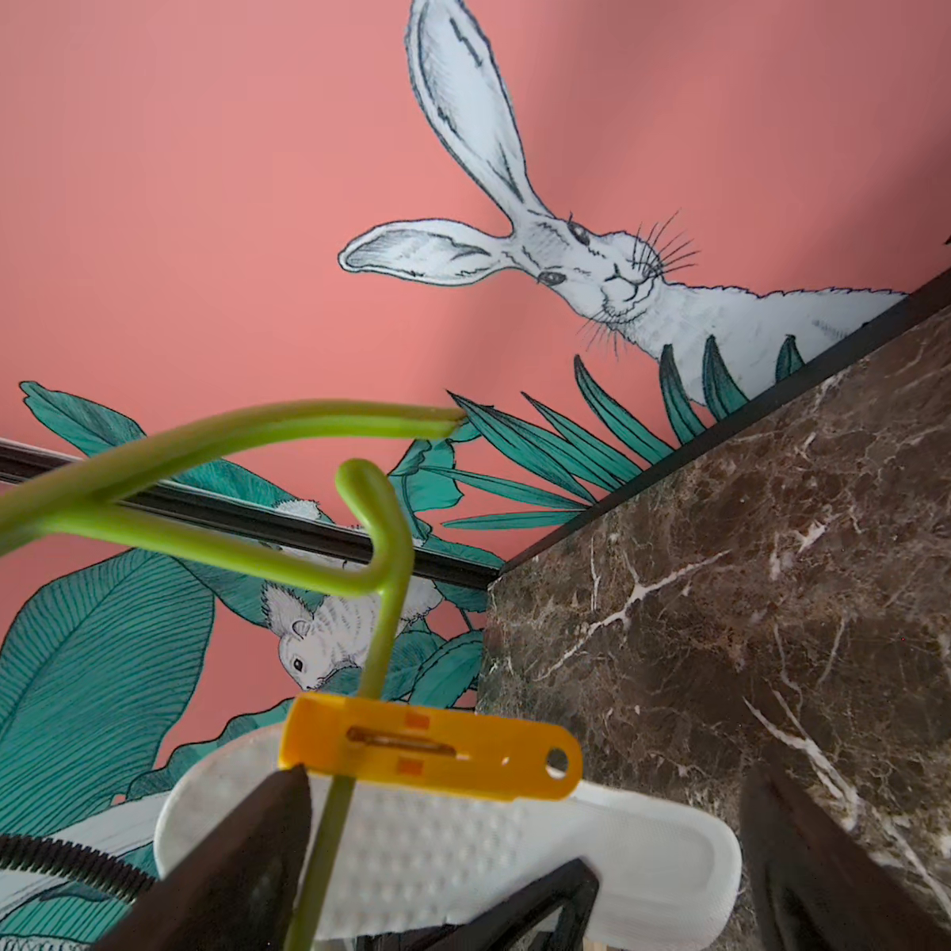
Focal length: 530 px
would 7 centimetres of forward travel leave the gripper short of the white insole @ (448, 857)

no

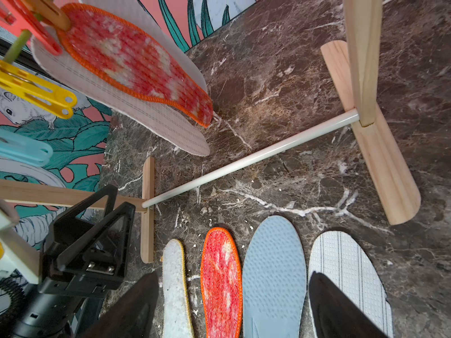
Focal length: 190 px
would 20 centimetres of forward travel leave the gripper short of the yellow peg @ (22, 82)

no

